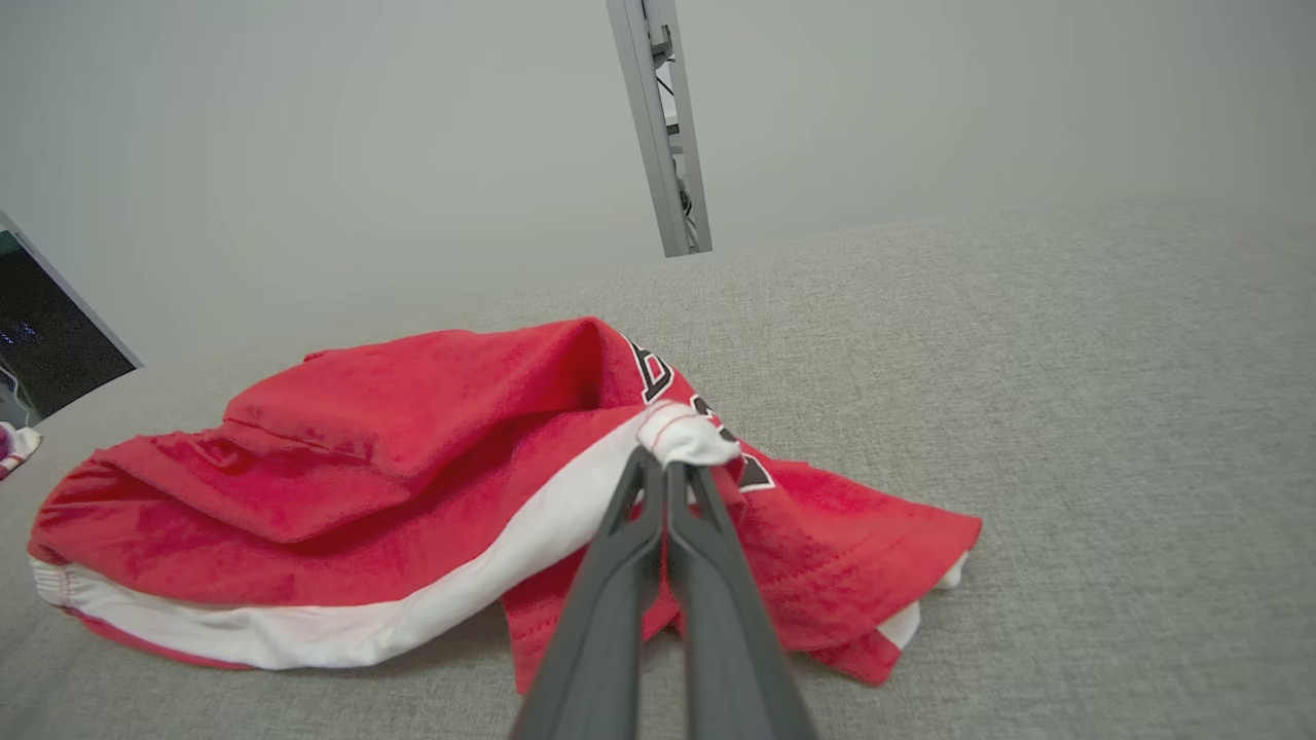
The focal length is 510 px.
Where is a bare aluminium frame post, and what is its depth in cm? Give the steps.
Pixel: (658, 123)
Endpoints: (636, 129), (692, 120)
Apparent size = √((692 - 636)² + (129 - 120)²) = 57 px
True size ≈ 6.7 cm
Depth = focal length × true size / apparent size = 510 × 6.7 / 57 = 59.9 cm
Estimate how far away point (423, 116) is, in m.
0.612
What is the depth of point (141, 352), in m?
0.861
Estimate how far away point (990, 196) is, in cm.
60.6
